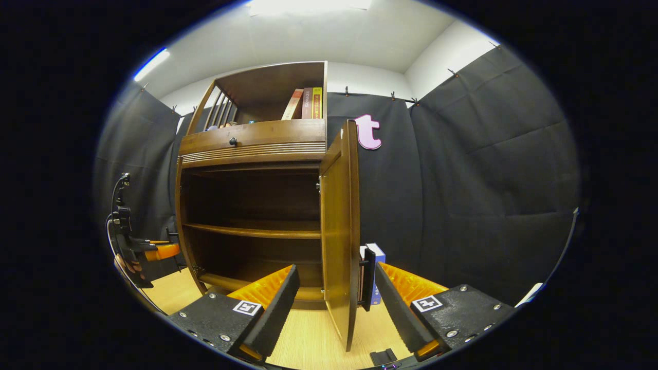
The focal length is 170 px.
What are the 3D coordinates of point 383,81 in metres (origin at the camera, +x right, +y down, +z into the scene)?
(0.696, -1.580, 1.633)

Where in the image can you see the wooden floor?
[309,339]

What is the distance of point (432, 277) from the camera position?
74.0 cm

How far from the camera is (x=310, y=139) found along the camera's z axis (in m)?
0.448

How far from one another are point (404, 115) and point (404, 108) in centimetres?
8.3

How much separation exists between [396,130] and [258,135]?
0.932m

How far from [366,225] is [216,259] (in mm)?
871

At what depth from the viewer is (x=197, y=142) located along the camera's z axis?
16.35 inches

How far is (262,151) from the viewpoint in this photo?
432 mm

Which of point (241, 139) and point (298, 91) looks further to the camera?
point (298, 91)

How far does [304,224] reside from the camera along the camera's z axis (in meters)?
0.626

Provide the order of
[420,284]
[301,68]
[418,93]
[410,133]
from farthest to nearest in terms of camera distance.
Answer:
[418,93] > [410,133] > [301,68] > [420,284]

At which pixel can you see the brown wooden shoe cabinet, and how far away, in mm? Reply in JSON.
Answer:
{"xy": [252, 141], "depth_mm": 435}

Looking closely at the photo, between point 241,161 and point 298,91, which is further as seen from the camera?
point 298,91

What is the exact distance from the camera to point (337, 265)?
0.233 meters

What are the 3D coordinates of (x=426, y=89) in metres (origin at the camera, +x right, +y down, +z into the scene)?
(1.127, -1.327, 1.339)

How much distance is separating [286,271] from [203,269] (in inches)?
27.06

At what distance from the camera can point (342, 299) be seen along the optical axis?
0.655 ft

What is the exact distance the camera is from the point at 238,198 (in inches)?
31.11
